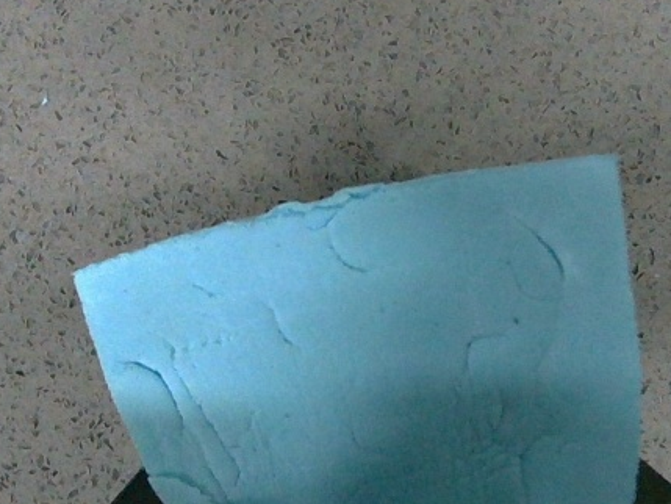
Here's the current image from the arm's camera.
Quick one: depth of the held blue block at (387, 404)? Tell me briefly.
6.9 cm from the camera.
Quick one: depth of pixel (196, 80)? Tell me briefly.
20.2 cm from the camera.
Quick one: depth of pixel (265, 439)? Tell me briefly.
7.1 cm from the camera.
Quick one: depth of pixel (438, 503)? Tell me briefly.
6.9 cm from the camera.
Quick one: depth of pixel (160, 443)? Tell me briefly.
7.2 cm from the camera.
